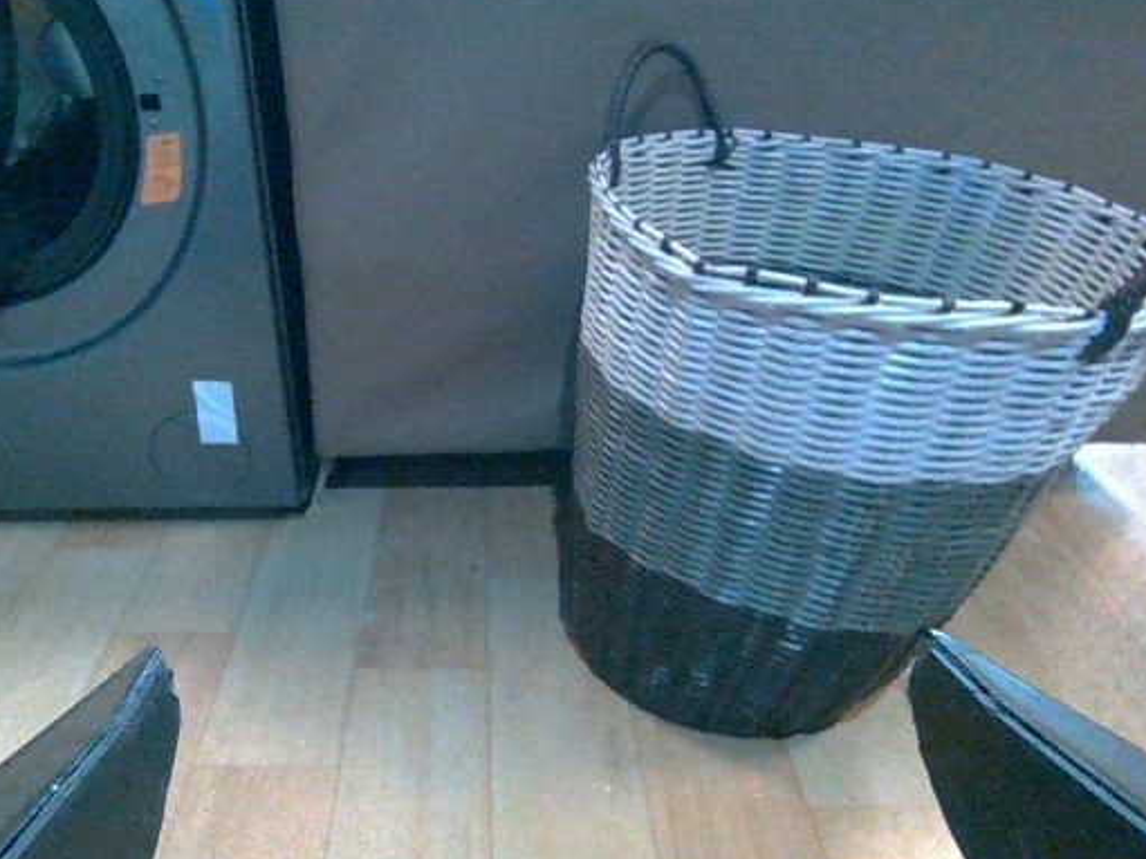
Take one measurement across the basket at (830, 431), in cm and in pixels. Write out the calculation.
Actual span ~ 54.8 cm
Edges: (711, 727), (914, 152)
Span in pixels = sqrt((914 - 711)**2 + (727 - 152)**2) = 610 px
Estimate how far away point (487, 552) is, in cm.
99.7
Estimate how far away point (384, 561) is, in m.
0.989
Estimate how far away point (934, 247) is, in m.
0.815
